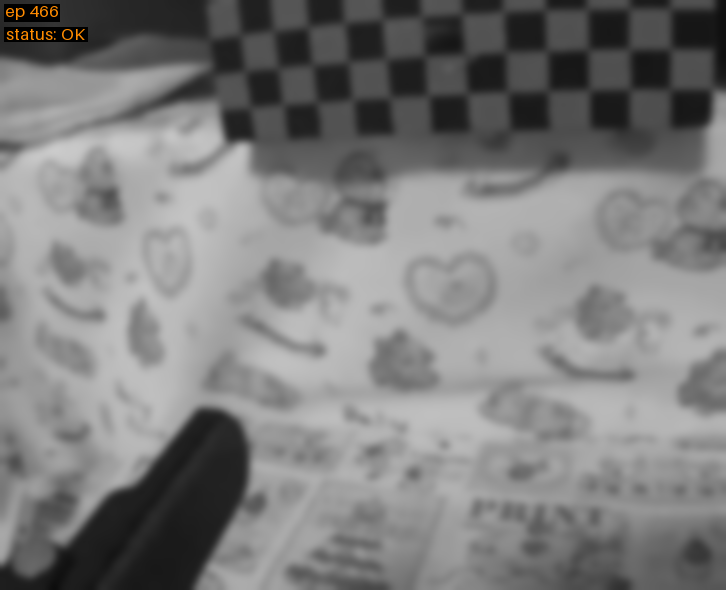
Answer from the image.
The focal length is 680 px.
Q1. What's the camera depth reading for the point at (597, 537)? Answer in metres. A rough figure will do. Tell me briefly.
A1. It's 0.23 meters away.

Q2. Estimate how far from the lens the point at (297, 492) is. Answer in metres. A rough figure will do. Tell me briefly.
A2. I'd estimate 0.28 meters.

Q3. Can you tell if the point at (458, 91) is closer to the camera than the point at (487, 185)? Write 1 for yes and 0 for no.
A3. 1

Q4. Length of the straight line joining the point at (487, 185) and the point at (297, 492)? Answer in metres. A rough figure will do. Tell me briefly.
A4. That's roughly 0.15 meters.

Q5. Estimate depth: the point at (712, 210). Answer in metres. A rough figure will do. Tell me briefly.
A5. 0.22 meters, roughly.

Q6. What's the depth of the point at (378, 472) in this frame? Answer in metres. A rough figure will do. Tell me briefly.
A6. 0.29 meters, roughly.

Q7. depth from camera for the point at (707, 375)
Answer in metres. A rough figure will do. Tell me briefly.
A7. 0.25 meters from the camera.

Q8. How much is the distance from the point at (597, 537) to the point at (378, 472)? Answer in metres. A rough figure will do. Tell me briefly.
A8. Estimated: 0.10 meters.

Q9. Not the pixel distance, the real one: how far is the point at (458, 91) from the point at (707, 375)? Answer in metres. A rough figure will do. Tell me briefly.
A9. Estimated: 0.16 meters.

